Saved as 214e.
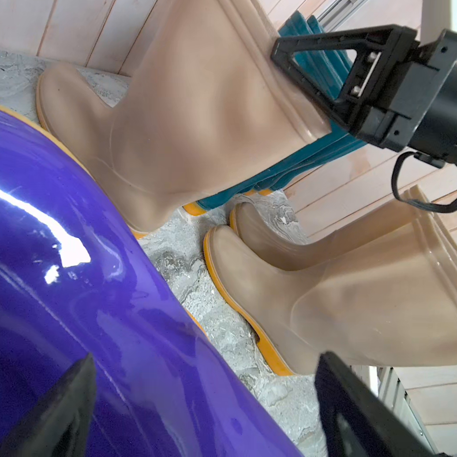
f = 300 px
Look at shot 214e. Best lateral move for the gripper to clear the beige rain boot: left.
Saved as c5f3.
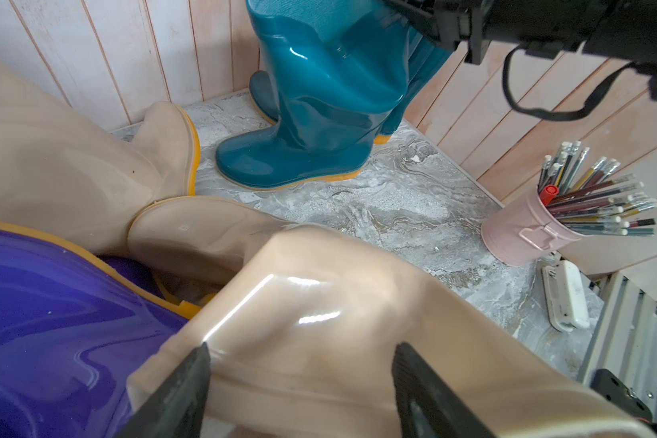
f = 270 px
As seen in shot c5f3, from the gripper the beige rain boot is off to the left.
